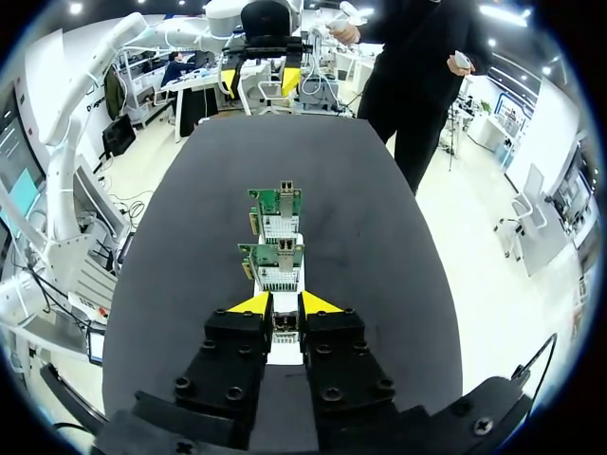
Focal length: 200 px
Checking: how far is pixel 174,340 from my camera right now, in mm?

240 mm

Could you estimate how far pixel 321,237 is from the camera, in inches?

14 in

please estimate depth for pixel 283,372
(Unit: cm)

23 cm

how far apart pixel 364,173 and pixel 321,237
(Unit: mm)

228 mm

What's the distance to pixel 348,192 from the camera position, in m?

0.44 m

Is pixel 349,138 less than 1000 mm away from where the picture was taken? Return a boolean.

true

